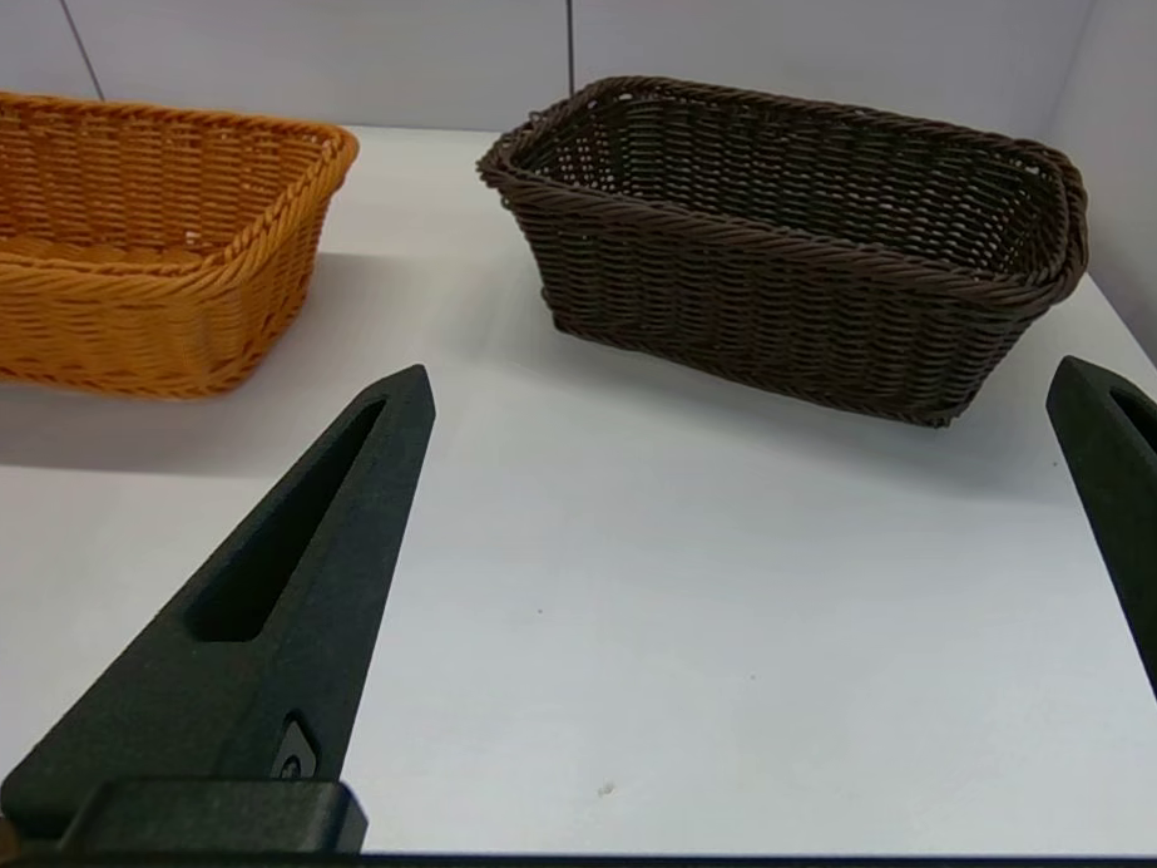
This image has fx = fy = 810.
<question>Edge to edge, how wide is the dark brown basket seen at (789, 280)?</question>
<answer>262 mm.</answer>
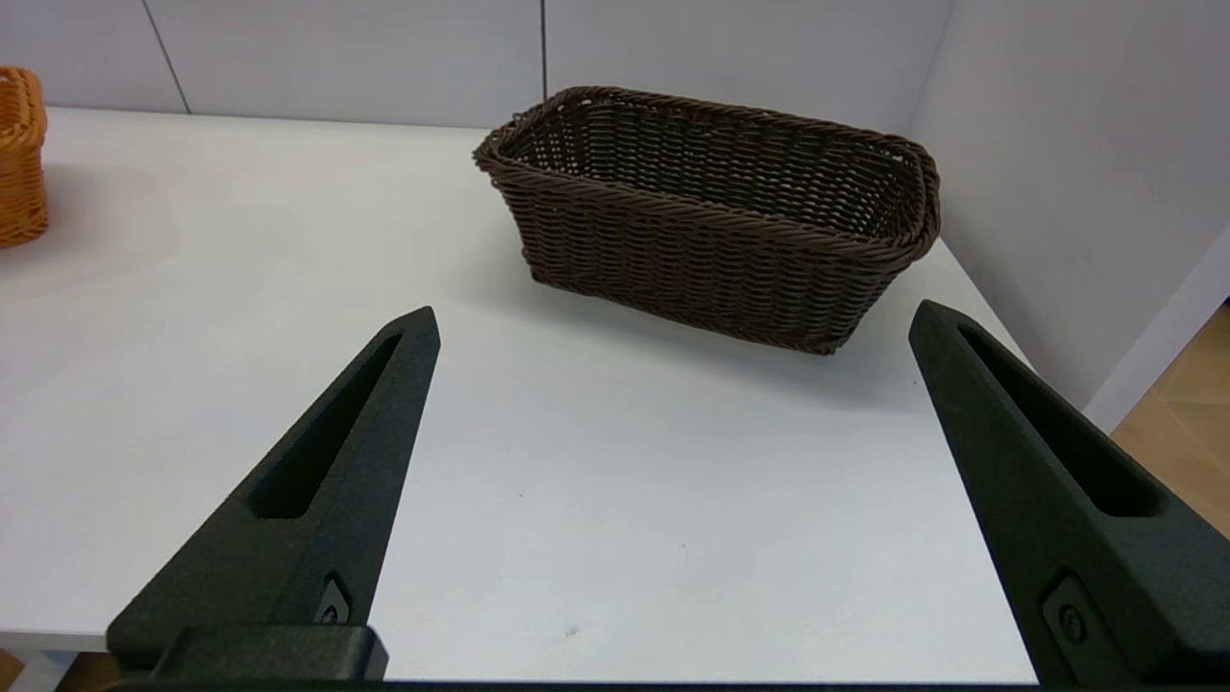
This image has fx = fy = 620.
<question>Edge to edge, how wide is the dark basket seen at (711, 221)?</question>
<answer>260 mm.</answer>
